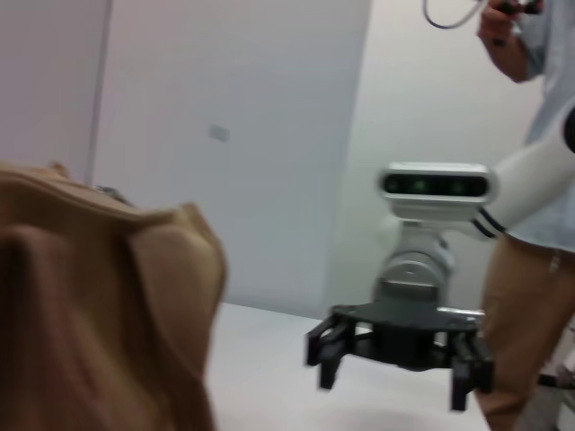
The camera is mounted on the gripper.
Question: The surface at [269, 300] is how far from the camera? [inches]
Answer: 37.3

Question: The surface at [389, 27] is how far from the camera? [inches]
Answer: 70.9

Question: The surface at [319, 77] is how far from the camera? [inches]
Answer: 34.7

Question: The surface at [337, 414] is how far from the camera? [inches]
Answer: 23.1

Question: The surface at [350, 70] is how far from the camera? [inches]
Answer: 34.5

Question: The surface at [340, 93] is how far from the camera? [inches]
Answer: 34.8

